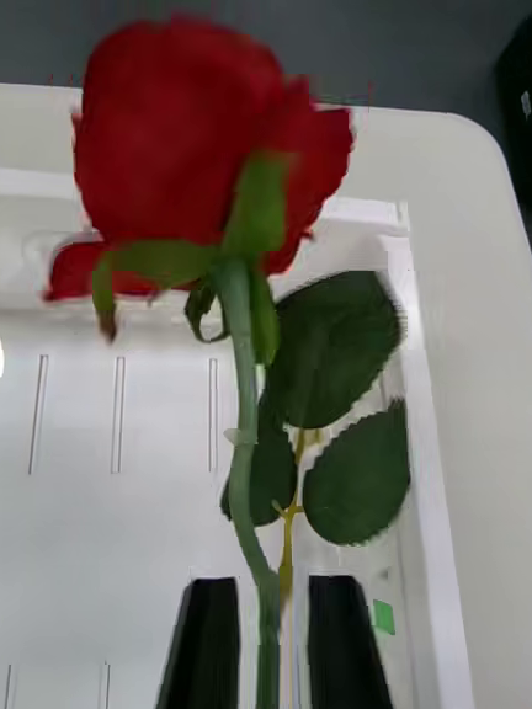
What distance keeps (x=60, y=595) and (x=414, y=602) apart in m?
0.195

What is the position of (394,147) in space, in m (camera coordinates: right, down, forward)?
(0.113, -0.183, 0.424)

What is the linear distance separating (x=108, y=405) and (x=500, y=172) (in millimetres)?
394

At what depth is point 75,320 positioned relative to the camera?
12.63 inches

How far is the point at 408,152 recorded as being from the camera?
0.426 metres

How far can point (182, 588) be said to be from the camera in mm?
287

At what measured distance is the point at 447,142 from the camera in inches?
17.25

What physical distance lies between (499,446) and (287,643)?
20.3 cm

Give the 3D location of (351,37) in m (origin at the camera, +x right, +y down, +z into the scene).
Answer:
(0.255, -0.944, 1.421)

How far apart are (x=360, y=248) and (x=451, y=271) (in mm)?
161

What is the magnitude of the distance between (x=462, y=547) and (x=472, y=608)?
0.125 ft

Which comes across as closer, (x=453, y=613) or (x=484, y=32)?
(x=453, y=613)

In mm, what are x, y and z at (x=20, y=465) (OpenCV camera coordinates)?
(-148, 67, 290)

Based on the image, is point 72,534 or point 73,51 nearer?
point 72,534

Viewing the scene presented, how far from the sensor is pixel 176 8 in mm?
1324

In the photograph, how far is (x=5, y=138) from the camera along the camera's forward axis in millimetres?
357

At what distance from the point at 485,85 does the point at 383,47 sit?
1.131 ft

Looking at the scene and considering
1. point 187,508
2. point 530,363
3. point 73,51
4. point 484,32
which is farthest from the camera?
point 484,32

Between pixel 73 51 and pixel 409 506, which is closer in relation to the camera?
pixel 409 506

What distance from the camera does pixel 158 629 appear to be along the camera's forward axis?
27.9cm

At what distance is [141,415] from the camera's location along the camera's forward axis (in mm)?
313

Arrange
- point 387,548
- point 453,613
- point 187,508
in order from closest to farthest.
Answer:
1. point 453,613
2. point 387,548
3. point 187,508

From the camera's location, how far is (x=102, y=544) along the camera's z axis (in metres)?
0.287
